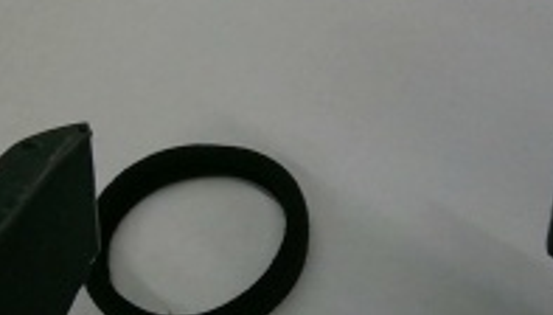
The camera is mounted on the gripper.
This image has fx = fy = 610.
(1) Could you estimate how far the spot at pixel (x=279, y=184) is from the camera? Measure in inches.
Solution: Around 5.4 in.
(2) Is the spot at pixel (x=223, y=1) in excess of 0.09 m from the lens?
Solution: Yes.
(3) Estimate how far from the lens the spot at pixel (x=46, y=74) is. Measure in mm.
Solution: Around 167 mm.
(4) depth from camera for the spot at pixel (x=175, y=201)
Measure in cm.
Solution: Around 14.3 cm.
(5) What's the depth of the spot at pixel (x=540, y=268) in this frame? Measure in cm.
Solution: Around 12.5 cm.
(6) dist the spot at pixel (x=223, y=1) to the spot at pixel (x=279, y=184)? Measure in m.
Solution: Around 0.063 m.
